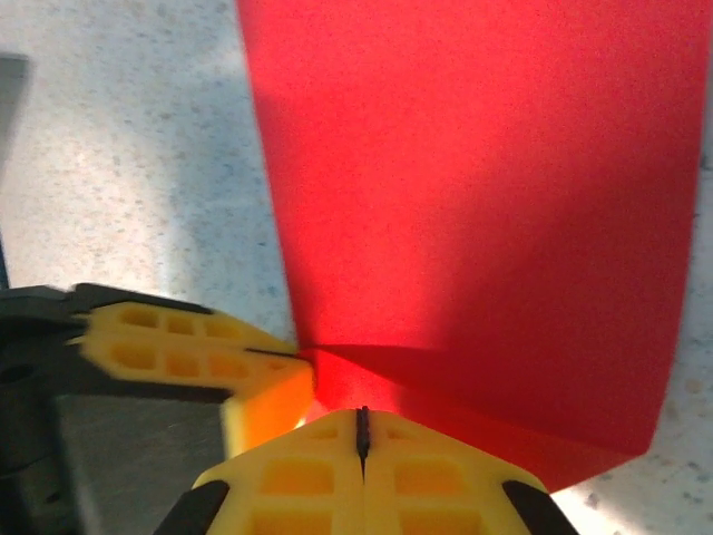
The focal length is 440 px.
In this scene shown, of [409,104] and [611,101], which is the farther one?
[409,104]

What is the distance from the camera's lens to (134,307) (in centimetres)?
12.4

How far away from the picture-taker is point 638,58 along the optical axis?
0.067m

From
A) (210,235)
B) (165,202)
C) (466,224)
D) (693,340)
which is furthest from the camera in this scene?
(165,202)

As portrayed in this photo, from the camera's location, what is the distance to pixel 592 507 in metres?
0.086

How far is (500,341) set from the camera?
0.297ft

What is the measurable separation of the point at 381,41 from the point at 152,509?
0.120 meters

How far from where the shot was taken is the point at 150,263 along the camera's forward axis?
21.5 cm

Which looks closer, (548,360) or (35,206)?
(548,360)

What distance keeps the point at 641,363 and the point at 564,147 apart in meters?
0.040

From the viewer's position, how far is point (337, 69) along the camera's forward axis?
110mm

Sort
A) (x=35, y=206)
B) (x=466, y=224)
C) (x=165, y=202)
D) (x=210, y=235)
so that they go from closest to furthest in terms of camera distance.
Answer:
(x=466, y=224) < (x=210, y=235) < (x=165, y=202) < (x=35, y=206)

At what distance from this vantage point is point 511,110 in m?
0.082

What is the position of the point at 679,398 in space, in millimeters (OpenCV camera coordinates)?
(54, 21, 72)

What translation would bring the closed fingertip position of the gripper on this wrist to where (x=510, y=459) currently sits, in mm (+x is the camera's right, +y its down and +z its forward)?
(32, 6, 1)

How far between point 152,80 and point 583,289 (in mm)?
183

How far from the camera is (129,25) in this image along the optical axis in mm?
186

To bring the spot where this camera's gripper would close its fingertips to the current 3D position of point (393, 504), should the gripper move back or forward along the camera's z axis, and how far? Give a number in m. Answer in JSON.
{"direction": "back", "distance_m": 0.037}

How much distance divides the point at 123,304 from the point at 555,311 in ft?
0.367

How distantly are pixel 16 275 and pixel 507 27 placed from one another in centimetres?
57.4

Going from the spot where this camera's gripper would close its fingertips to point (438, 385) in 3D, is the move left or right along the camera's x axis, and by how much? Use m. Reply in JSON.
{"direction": "right", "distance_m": 0.018}

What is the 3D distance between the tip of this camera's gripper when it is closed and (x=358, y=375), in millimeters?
31

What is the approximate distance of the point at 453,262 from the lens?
0.095 metres

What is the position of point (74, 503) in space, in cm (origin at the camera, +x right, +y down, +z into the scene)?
(-6.1, 4.9, 9.2)

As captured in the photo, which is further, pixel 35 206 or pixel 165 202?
pixel 35 206

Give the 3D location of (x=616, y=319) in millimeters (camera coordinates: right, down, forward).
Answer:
(45, 8, 75)

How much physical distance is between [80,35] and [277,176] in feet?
0.590
